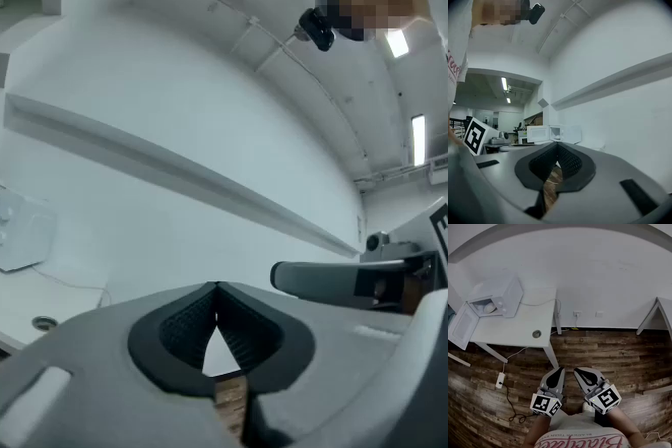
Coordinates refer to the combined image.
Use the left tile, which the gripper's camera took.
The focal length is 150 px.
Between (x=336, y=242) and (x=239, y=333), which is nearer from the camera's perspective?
(x=239, y=333)

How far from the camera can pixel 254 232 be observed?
3.940 ft

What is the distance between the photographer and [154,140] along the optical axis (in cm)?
68.3

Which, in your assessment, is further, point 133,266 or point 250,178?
point 250,178

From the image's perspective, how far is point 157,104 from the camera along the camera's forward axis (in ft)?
2.280

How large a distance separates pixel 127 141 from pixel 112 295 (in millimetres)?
831

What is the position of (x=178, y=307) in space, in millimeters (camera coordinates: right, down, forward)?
(-23, 43, 73)

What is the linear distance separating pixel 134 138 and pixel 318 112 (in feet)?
7.847

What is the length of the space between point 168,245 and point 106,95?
0.925m

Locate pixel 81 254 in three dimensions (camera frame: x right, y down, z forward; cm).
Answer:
(-70.5, 17.0, 59.8)

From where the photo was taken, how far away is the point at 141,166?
788 millimetres

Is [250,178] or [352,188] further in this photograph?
[352,188]

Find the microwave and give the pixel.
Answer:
(3, 227)

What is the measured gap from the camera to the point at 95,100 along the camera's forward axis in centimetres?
50.2

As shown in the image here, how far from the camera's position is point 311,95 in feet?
4.806

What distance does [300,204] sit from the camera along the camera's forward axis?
4.501 ft

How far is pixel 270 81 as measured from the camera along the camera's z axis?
141.8 centimetres

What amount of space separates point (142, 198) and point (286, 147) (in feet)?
4.436
